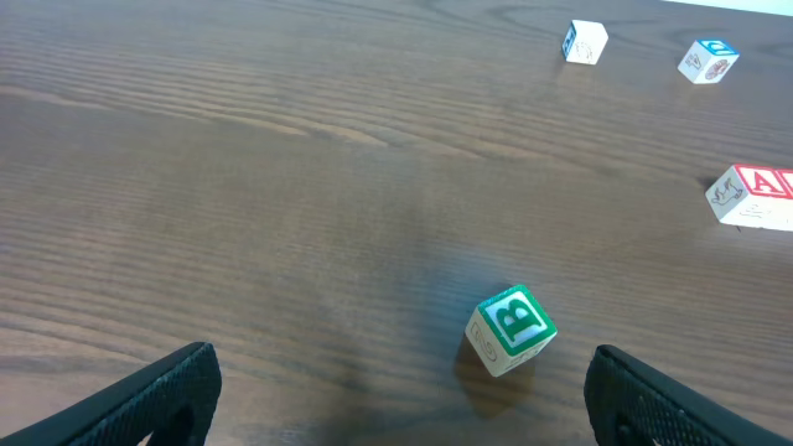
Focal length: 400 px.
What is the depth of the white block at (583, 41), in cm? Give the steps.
Physical size ≈ 3.8 cm
Edges: (566, 35), (603, 49)
Apparent size = √((603 - 566)² + (49 - 35)²) = 40 px
Distance from the camera = focal length × physical size / apparent size = 400 × 3.8 / 40 = 38.0 cm
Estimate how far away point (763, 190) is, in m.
0.263
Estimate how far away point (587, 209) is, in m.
0.281
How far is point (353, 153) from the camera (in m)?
0.298
